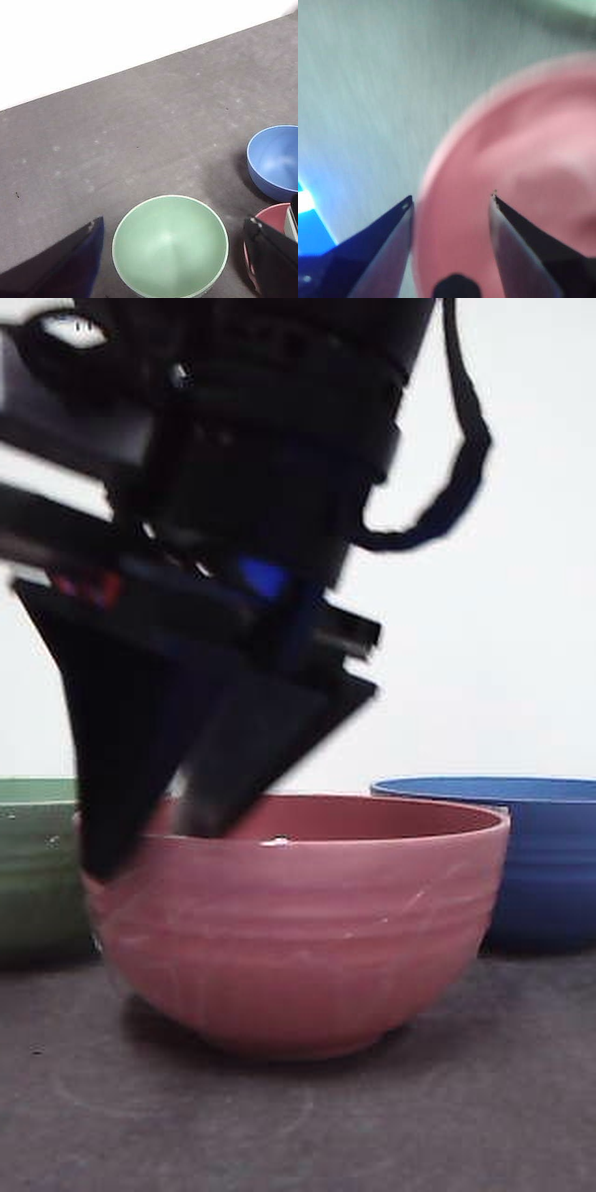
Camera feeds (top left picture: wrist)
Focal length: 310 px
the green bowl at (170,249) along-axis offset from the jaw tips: 0.267 meters
